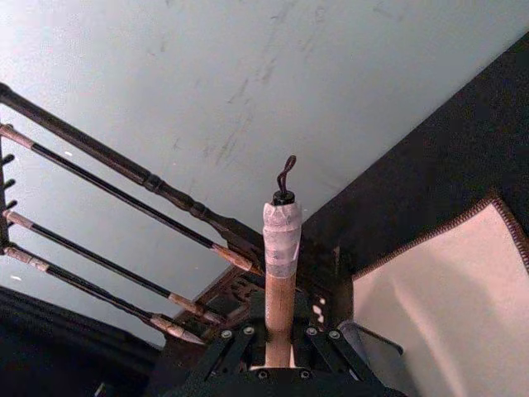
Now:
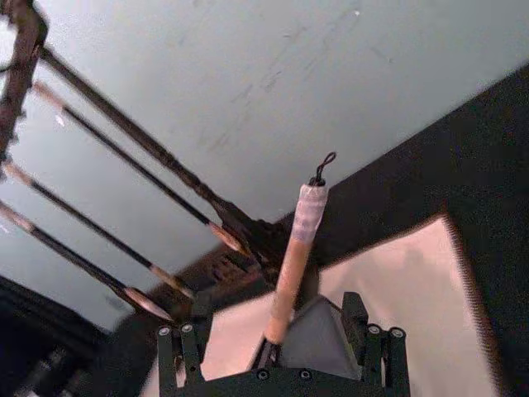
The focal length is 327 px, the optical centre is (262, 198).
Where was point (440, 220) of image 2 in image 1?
[491, 207]
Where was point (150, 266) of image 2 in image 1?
[168, 296]
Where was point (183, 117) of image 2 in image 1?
[184, 127]
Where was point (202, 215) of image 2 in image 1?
[203, 238]
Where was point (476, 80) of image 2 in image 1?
[518, 18]
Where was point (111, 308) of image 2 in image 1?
hidden
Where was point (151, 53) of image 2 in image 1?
[137, 67]
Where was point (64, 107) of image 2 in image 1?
[35, 144]
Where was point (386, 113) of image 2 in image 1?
[406, 83]
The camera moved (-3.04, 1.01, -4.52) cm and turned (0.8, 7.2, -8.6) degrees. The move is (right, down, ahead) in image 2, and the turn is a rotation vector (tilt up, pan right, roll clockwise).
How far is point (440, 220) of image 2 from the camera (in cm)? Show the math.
Same point in image 1: (491, 207)
Lens distortion: small
Without the rotation = (491, 207) rotated by (-0.8, -7.2, 8.6) degrees = (431, 239)
Parallax in y = 239 - 220 = 19 px
Pixels from centre = 239 - 198 = 41 px
Depth = (focal length * move down - pixels from centre * move ahead) / parallax = (327 * 1.01 - 41 * (-4.52)) / 19 = (330.27 - (-185.32)) / 19 = 515.59 / 19 = 27.1 cm
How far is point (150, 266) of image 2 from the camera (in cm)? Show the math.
Same point in image 1: (168, 296)
Lens distortion: small
Without the rotation = (168, 296) rotated by (-0.8, -7.2, 8.6) degrees = (106, 287)
Parallax in x = 106 - 150 = -44 px
Pixels from centre = 106 - 262 = -156 px
Depth = (focal length * move right - pixels from centre * move ahead) / parallax = (327 * (-3.04) - (-156) * (-4.52)) / (-44) = (-994.08 - 705.12) / (-44) = -1699.2 / (-44) = 38.6 cm
